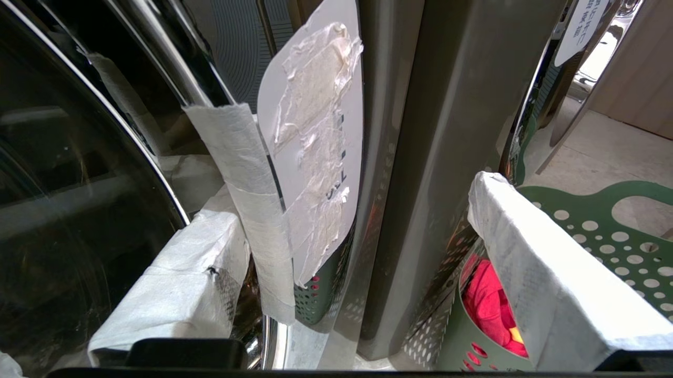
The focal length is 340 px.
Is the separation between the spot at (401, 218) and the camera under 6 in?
no
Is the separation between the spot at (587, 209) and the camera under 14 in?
no
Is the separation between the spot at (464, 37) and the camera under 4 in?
no
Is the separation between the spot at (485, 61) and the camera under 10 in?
yes
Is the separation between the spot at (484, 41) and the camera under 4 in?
no
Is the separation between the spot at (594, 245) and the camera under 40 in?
yes
